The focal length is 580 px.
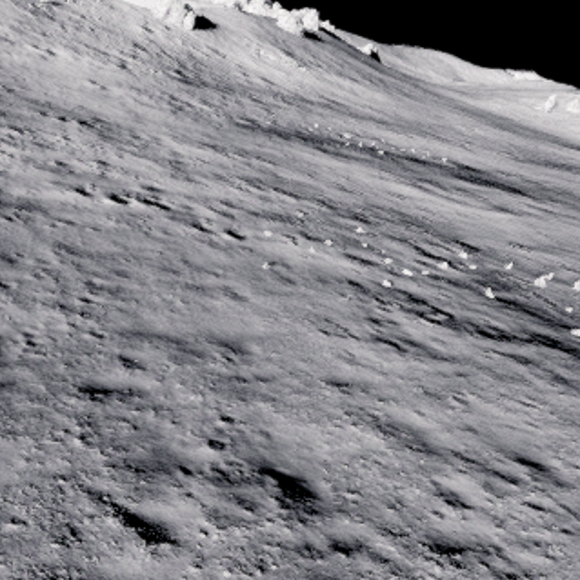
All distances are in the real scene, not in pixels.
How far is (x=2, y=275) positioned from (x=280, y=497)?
8.46 metres

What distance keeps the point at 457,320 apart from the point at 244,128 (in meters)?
25.5

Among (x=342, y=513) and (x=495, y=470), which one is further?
(x=495, y=470)

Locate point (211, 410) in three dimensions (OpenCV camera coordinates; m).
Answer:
(-1.22, 1.94, 9.14)

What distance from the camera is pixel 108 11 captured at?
59173 millimetres

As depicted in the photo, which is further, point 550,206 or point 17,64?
point 17,64

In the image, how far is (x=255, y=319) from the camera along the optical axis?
12.6 m

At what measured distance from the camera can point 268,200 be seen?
869 inches

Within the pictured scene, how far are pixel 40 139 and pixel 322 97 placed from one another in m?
36.3

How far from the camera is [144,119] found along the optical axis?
32801 mm

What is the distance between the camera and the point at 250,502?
7.18m

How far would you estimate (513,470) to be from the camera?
28.3 ft

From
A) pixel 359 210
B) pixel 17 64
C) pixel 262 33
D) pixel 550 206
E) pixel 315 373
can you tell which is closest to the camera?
pixel 315 373

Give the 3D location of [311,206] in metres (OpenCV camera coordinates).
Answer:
(0.89, -2.87, 22.46)

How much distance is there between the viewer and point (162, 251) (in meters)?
15.6

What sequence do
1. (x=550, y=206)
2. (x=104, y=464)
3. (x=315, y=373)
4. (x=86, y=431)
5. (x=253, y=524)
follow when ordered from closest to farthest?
(x=253, y=524)
(x=104, y=464)
(x=86, y=431)
(x=315, y=373)
(x=550, y=206)

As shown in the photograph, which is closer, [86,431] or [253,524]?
[253,524]

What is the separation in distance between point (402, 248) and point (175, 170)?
9593mm

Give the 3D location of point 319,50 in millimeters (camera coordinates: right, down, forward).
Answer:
(3944, -27840, 77161)

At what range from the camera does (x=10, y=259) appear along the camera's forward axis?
13691 millimetres

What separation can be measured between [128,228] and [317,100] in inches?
1596

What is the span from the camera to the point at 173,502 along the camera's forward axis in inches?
276

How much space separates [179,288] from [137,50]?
145 feet
